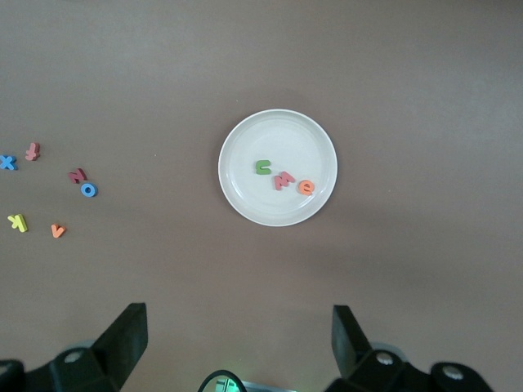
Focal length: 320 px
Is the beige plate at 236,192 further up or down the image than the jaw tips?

In the image, the beige plate at 236,192 appears further up.

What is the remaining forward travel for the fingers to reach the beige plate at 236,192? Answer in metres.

Approximately 0.394 metres.

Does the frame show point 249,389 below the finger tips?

Yes.

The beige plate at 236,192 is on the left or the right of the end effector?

I'm going with left.

